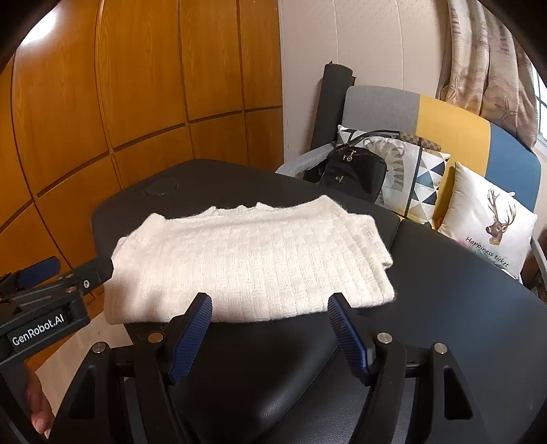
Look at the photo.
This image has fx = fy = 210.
What's the z-distance of the spot at x=155, y=381 from the camera, in cm?
4.9 centimeters
Is it the spot at x=336, y=320 or the spot at x=229, y=107 that's farther from the camera?
The spot at x=229, y=107
I'm checking: the spot at x=362, y=275 further than 30 centimeters from the camera? Yes or no?
No
